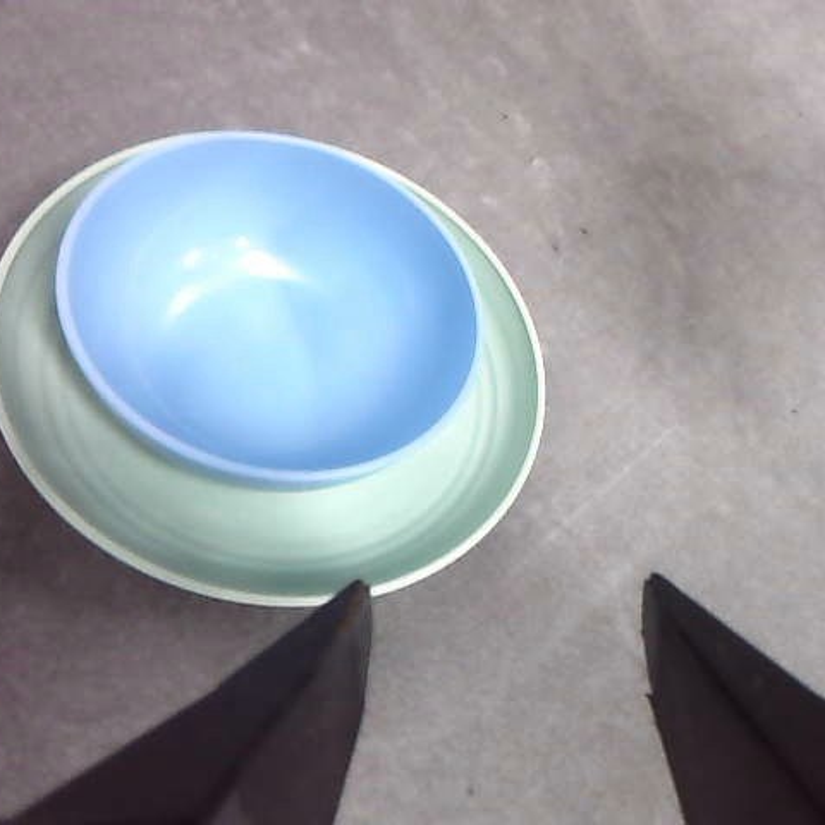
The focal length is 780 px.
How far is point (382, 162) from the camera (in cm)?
38.4
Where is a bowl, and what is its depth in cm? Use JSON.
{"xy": [268, 305], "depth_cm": 32.1}
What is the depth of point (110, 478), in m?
0.259
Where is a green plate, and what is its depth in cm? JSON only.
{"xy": [215, 537], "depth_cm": 26.6}
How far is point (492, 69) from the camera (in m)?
0.446
